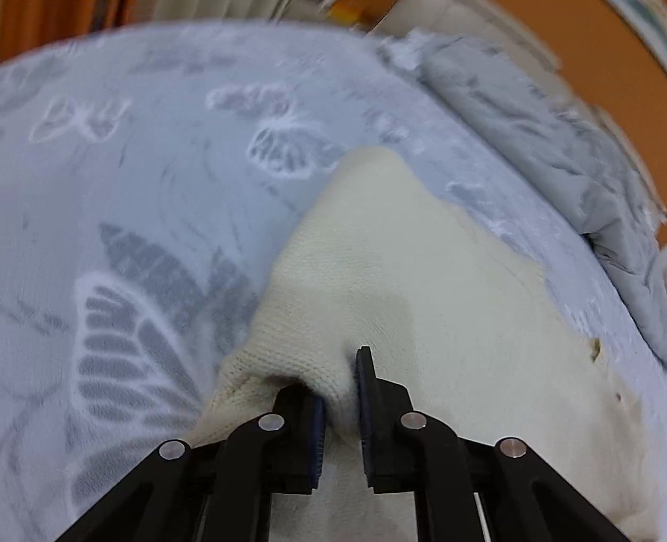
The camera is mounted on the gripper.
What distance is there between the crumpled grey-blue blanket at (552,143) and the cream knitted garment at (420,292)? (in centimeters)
88.9 cm.

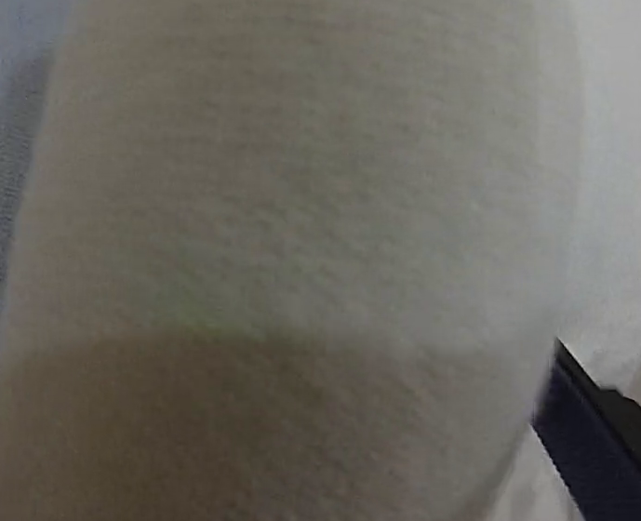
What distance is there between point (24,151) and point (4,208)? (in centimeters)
1.1 cm.

